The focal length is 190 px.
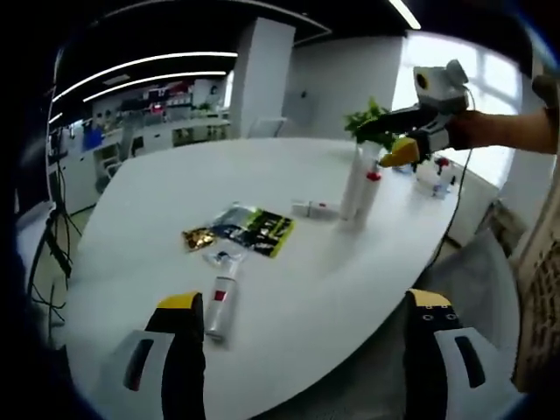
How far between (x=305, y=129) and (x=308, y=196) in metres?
2.97

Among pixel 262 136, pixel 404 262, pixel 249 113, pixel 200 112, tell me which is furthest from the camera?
pixel 200 112

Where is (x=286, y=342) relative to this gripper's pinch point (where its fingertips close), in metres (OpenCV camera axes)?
(-0.012, 0.105, 0.064)

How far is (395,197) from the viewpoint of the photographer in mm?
625

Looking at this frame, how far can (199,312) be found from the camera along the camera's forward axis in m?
0.08

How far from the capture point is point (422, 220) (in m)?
0.51

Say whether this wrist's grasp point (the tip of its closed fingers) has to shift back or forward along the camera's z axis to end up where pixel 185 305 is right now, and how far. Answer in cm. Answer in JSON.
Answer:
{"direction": "back", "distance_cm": 4.7}

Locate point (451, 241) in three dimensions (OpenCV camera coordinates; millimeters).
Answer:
(1881, 315, 1696)

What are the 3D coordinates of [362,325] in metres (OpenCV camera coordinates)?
(0.090, 0.153, 0.216)

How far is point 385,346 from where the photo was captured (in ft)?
0.60

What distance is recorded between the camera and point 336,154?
1042 mm

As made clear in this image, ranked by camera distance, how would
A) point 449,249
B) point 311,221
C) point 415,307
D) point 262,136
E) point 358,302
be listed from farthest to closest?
point 449,249
point 262,136
point 311,221
point 358,302
point 415,307

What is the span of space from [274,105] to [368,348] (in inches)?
122.63

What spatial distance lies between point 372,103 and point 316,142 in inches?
20.37

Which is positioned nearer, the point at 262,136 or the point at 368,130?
the point at 368,130

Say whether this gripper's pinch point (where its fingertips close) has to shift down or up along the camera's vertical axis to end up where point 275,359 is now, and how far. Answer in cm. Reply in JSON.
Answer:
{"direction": "down", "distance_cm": 11.6}

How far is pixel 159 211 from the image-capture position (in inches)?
14.20

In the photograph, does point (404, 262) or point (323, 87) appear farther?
point (323, 87)

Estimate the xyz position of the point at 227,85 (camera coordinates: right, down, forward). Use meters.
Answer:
(-2.062, -3.807, 4.151)

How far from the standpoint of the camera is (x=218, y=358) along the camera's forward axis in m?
0.15

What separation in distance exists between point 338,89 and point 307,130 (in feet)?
3.15

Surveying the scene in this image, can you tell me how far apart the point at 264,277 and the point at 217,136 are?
4824 mm

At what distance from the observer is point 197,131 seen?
380.9 centimetres

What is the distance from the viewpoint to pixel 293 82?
2.89m

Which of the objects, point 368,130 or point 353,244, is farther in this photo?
point 353,244

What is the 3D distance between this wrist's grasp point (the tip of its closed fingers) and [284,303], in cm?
13.5

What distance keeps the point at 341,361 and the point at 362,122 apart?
111.1 cm
